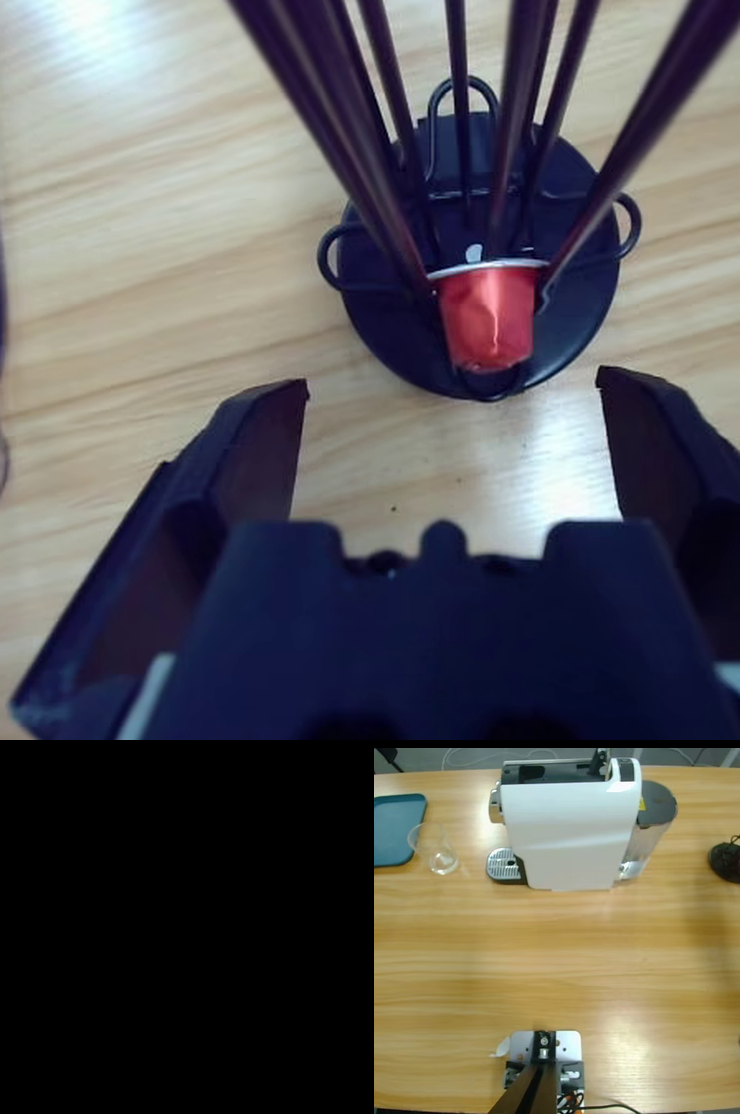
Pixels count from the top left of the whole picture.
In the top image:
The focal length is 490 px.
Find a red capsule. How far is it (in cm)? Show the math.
Pixel: (486, 314)
Endpoints: (484, 261), (512, 367)
Size in pixels = sqrt((512 - 484)**2 + (367 - 261)**2) = 110 px
True size ~ 3.0 cm
Distance = focal length * true size / size in pixels = 490 * 3.0 / 110 = 13.4 cm
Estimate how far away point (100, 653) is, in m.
0.057
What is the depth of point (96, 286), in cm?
20.8
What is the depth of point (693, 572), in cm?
7.9
